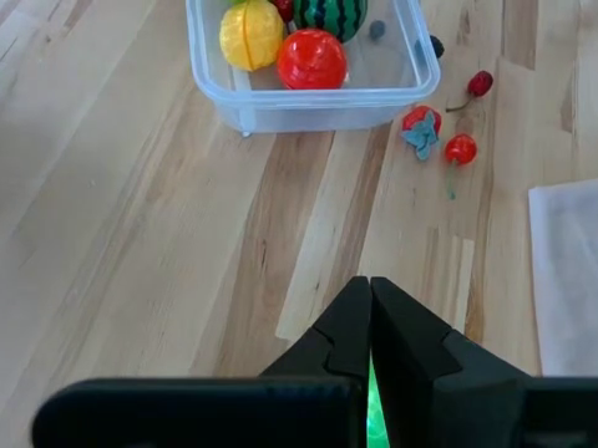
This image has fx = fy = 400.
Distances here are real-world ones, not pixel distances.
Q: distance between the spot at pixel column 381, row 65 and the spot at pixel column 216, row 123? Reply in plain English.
Estimated: 159mm.

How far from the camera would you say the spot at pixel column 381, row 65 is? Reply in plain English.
It's roughly 359mm from the lens.

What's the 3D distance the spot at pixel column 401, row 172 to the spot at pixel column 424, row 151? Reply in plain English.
About 27mm apart.

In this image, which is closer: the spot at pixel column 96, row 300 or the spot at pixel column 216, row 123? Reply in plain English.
The spot at pixel column 96, row 300, by the look of it.

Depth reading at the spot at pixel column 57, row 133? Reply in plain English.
I'd say 295mm.

